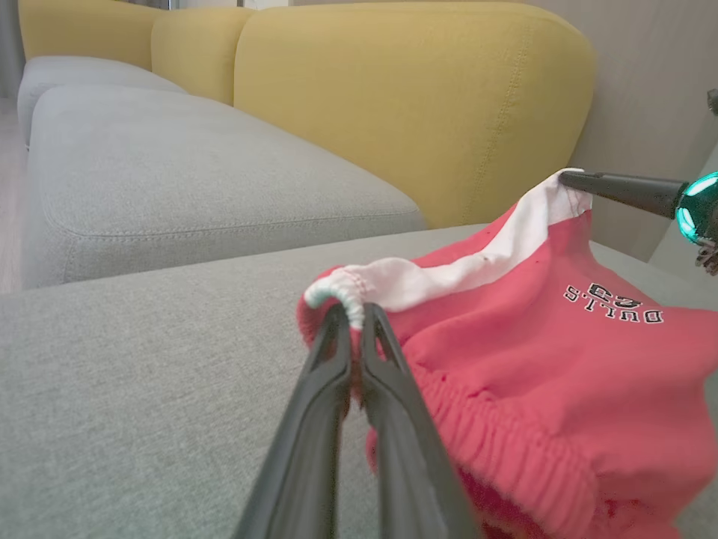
Prompt: How far into the scene is the point at (574, 32), counting from the camera? A rough figure will do.
Response: roughly 63 cm

Prompt: How far into the scene is the point at (561, 24), counting from the camera? A rough figure will do.
Response: roughly 60 cm

Prompt: How far into the scene is the point at (96, 37), counting from the camera? A rough figure will do.
Response: roughly 195 cm

Prompt: How far into the scene is the point at (136, 179), counting from the camera? A rough figure will do.
Response: roughly 44 cm

